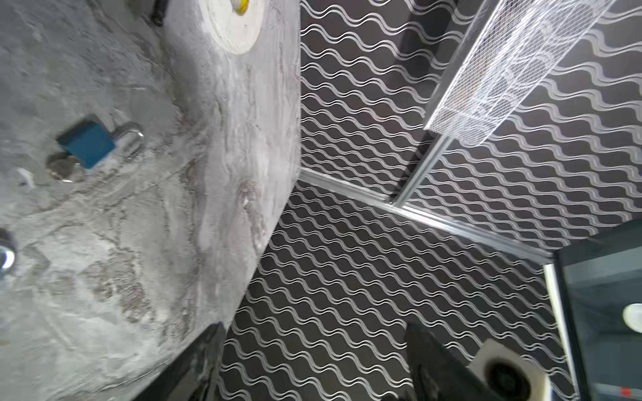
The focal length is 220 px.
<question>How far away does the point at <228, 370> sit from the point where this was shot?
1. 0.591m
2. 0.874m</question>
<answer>1.</answer>
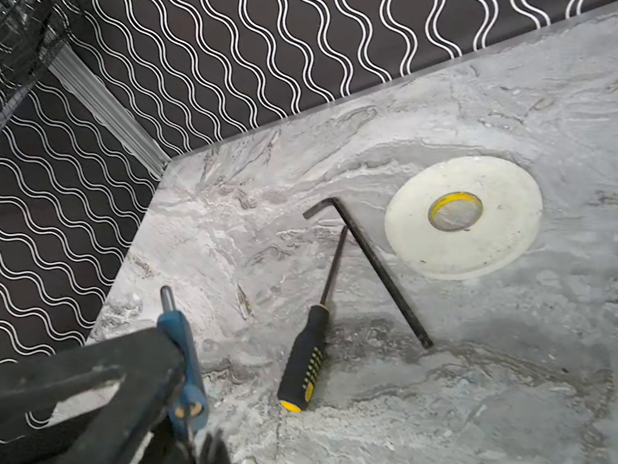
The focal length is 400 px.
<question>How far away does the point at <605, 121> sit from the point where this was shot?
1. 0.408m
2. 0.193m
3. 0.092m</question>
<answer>1.</answer>
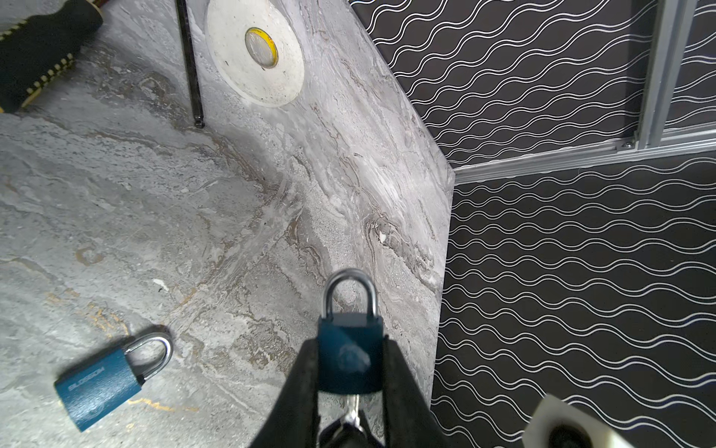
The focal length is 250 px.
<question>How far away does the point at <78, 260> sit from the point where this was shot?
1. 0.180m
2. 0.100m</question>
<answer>1.</answer>
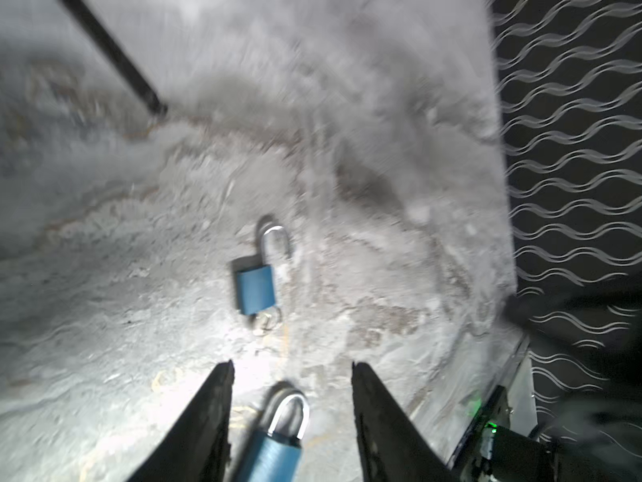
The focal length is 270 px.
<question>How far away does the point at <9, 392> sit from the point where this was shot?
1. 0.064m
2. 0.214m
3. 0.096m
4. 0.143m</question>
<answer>3.</answer>
